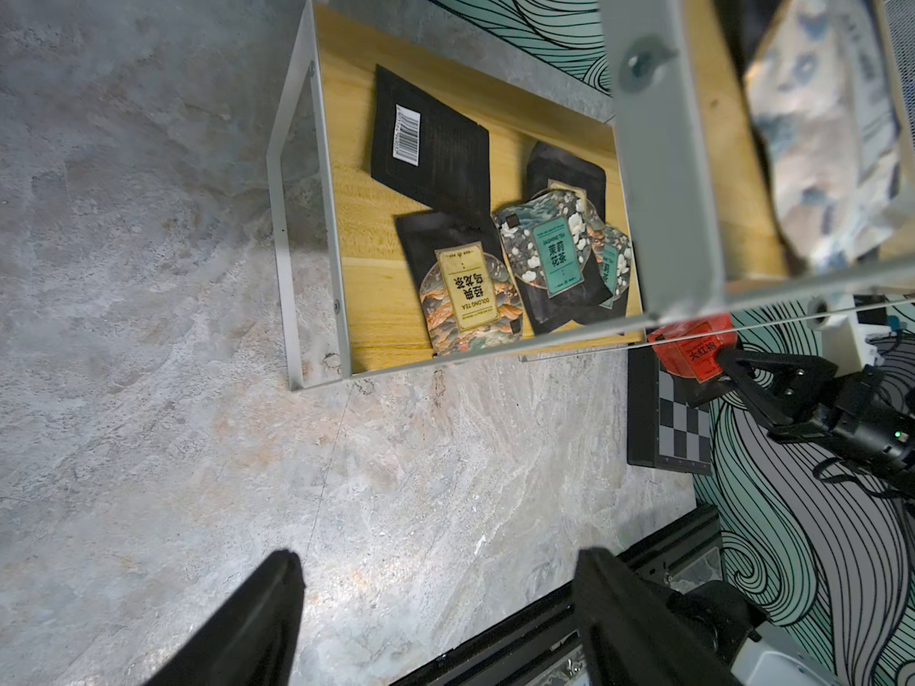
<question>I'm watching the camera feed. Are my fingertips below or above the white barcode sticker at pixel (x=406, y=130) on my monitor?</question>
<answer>below</answer>
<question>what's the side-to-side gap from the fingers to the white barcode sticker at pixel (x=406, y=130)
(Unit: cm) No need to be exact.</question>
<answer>left by 2 cm</answer>
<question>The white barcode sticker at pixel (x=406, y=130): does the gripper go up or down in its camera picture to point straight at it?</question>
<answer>up</answer>
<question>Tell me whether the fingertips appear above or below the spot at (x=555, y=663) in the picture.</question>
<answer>above</answer>
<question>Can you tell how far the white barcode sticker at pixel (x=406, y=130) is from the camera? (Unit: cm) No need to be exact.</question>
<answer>24 cm</answer>
